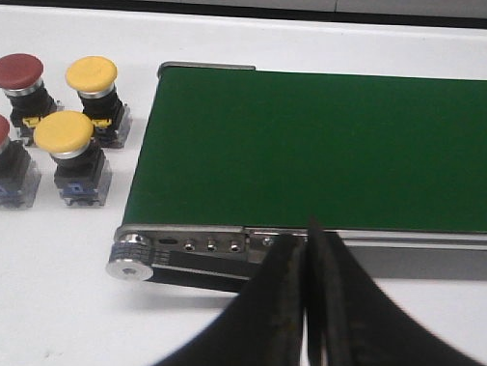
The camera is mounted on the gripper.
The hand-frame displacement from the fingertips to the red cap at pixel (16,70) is 22cm left, 0cm up and 28cm forward.
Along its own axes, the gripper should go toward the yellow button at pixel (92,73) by 16cm left and 0cm up.
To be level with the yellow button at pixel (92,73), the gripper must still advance 28cm.
